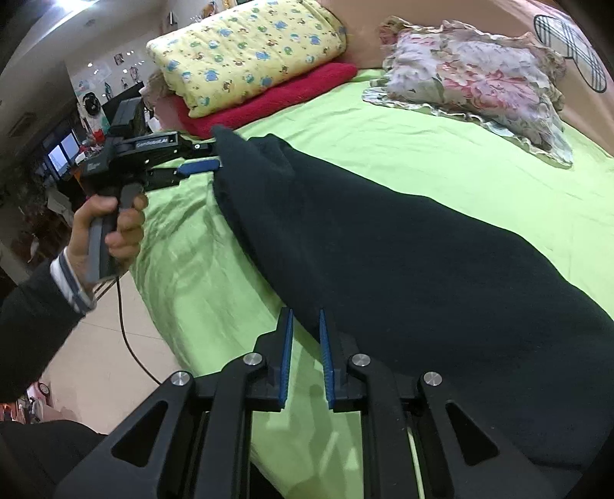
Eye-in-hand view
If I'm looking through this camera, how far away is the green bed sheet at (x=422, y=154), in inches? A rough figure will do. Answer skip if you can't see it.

10 inches

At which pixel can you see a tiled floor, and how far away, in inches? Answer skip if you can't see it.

(x=115, y=346), 42 inches

